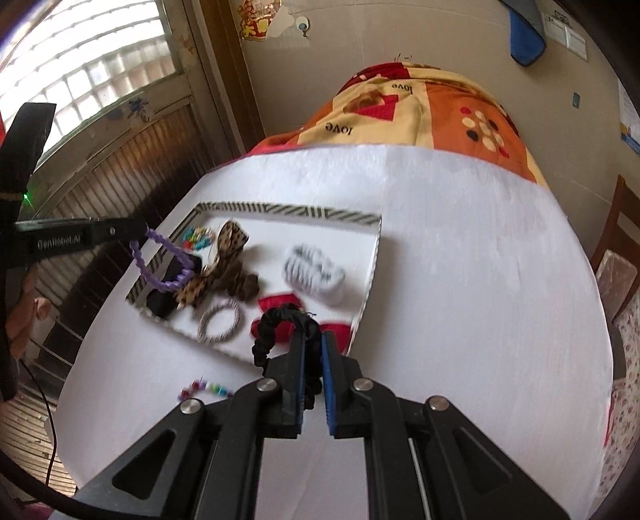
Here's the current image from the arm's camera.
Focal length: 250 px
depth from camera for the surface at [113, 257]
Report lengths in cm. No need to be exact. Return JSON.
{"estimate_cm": 44}
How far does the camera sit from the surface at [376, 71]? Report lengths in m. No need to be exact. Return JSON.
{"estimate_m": 0.45}
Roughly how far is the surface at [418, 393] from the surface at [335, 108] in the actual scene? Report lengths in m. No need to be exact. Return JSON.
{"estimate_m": 0.59}
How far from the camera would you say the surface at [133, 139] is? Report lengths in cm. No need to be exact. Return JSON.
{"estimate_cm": 40}
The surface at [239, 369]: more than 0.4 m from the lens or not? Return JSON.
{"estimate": false}
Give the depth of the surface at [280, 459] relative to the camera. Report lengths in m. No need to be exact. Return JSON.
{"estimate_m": 0.18}
